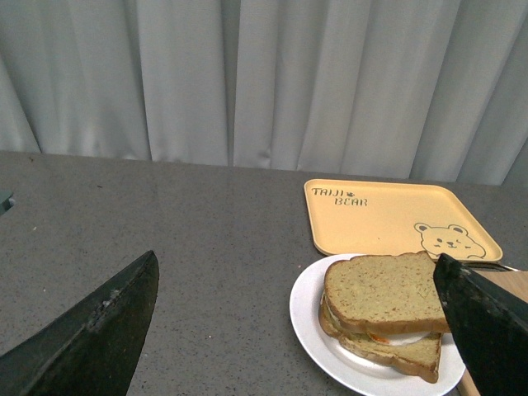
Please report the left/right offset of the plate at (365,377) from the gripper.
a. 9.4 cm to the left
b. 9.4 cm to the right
b
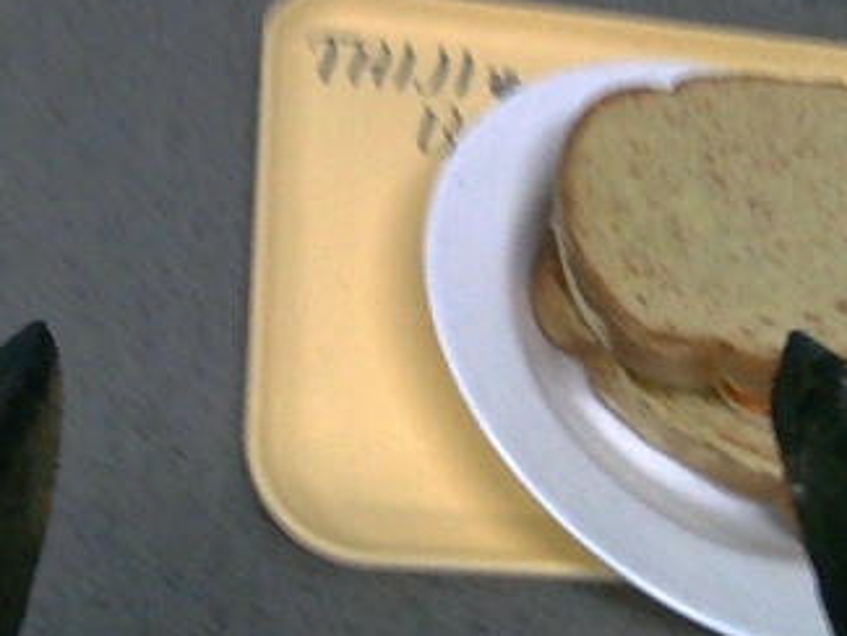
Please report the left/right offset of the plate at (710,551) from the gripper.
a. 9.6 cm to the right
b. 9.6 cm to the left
a
